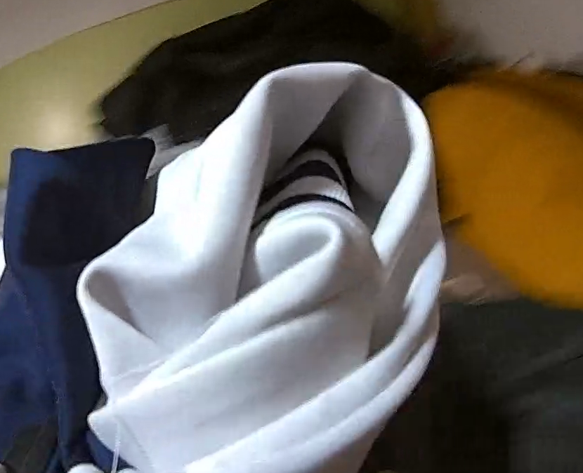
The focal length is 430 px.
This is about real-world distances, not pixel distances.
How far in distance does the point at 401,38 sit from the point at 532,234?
493 mm

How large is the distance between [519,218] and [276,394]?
568 millimetres

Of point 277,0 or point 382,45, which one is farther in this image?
point 277,0

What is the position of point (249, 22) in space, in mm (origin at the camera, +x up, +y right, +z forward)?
(460, -67, 844)

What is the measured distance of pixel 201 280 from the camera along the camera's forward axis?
0.075 metres

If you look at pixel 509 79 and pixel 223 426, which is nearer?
pixel 223 426

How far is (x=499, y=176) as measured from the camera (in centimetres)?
58.6

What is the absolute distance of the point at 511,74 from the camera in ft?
2.389

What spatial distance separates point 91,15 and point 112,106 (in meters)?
0.309

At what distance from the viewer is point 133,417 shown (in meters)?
0.072

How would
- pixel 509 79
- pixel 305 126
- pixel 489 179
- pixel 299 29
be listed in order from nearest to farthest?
pixel 305 126 < pixel 489 179 < pixel 509 79 < pixel 299 29

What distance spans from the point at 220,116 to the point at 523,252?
57.1 cm

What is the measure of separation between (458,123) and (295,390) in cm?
73.8

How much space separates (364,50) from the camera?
754 millimetres

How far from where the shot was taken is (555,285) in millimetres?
471

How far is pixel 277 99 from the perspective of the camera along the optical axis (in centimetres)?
9.2

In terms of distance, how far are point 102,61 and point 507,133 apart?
3.042ft

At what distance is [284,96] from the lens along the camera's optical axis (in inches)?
3.62

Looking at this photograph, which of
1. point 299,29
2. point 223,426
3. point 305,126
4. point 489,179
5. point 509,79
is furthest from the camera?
point 299,29

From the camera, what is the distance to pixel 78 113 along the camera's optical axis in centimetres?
99.2

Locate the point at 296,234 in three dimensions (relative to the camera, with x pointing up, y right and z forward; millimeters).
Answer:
(0, 1, 78)

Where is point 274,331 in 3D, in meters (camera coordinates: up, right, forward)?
(-0.016, -0.003, 0.070)
